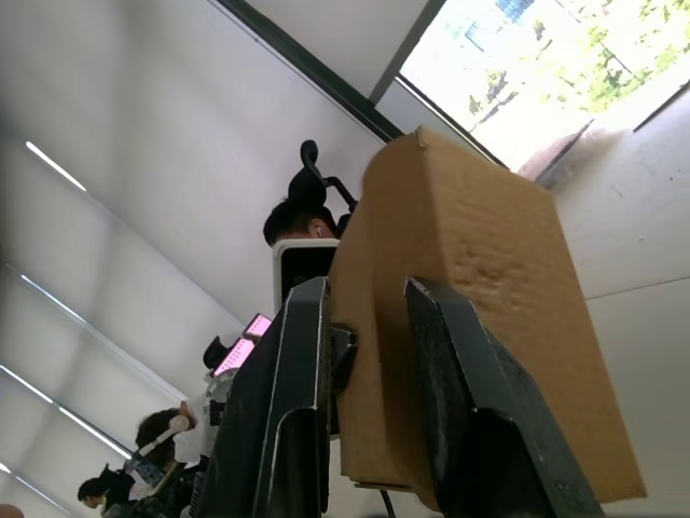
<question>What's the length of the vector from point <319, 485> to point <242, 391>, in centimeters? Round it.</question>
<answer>Approx. 2 cm</answer>
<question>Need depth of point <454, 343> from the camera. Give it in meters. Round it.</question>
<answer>Approx. 0.07 m</answer>
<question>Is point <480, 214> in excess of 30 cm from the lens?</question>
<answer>No</answer>
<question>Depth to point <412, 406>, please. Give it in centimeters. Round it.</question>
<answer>Approx. 9 cm</answer>
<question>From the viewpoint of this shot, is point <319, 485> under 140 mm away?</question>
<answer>Yes</answer>
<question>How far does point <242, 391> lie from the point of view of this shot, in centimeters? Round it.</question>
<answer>Approx. 7 cm</answer>
